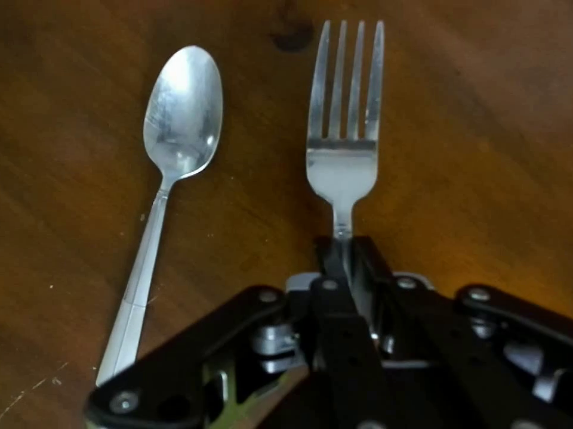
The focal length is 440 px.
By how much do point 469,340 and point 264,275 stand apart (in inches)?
4.65

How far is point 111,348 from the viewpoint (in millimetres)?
202

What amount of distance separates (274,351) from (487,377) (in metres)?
0.056

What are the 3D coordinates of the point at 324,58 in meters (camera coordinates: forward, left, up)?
(0.186, -0.016, 0.066)

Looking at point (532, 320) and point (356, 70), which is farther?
point (356, 70)

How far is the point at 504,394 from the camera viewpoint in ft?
0.256

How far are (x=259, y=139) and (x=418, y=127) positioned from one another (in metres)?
0.073

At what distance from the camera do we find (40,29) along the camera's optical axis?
192 mm

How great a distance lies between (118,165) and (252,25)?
3.45 inches

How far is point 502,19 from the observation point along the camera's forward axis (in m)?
0.202

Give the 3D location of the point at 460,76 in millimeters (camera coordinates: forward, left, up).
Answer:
(203, -78, 62)

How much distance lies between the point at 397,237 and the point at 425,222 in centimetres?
1.4

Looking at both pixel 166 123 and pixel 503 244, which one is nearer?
pixel 166 123

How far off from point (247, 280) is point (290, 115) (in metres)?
0.079

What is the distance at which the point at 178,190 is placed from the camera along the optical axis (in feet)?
0.654

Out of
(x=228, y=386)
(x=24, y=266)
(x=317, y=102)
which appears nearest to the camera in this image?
(x=228, y=386)

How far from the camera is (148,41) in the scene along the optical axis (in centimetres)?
19.5

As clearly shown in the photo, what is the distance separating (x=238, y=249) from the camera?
202 mm

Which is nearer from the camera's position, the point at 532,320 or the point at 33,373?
the point at 532,320

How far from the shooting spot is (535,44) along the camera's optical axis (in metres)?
0.203

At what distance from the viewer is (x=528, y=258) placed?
0.688ft

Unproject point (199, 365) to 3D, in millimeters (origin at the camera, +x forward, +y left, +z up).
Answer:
(92, 19, -32)

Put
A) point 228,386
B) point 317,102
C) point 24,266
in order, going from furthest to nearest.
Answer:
point 24,266 → point 317,102 → point 228,386
